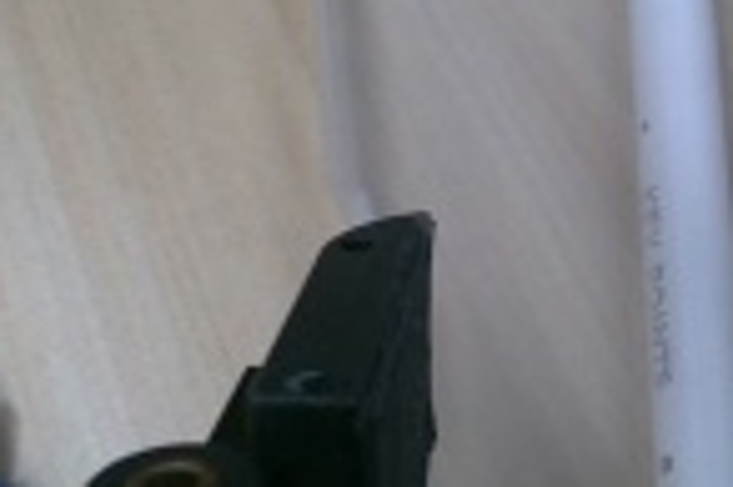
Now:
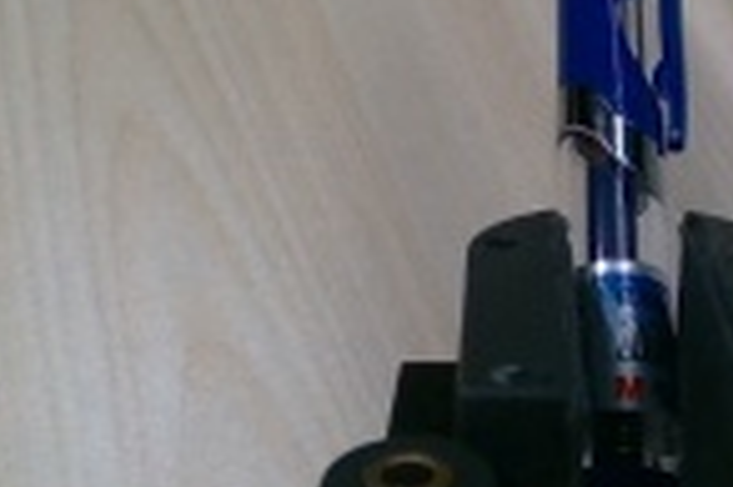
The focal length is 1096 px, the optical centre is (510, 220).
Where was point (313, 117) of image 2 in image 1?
out of view
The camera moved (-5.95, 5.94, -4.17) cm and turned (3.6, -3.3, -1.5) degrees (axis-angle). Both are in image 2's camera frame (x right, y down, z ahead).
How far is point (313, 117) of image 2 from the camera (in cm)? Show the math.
Match in image 1: out of view, so can't triangulate
Depth by eye ≈ 18.5 cm
